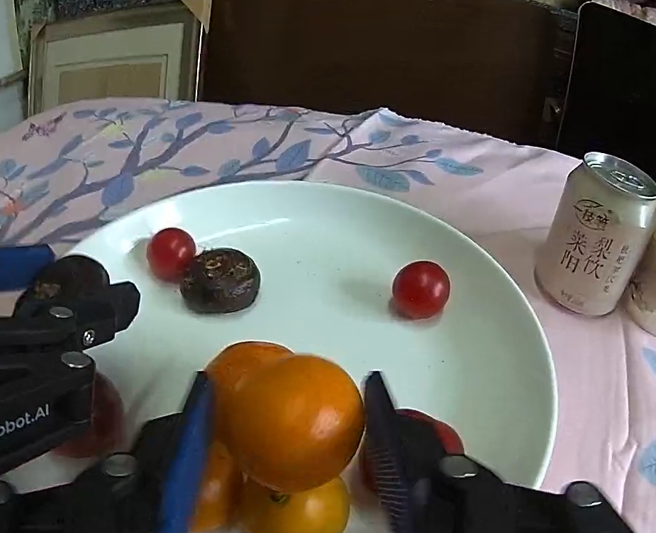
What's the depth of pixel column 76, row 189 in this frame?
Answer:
12.9 in
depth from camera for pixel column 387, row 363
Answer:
8.2 in
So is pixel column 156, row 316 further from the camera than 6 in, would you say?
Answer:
yes
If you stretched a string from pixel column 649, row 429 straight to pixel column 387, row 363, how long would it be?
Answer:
6.0 in
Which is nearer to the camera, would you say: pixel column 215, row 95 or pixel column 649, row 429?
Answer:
pixel column 649, row 429
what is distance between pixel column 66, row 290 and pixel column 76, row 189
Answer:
9.5 in
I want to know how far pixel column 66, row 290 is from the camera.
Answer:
5.4 in
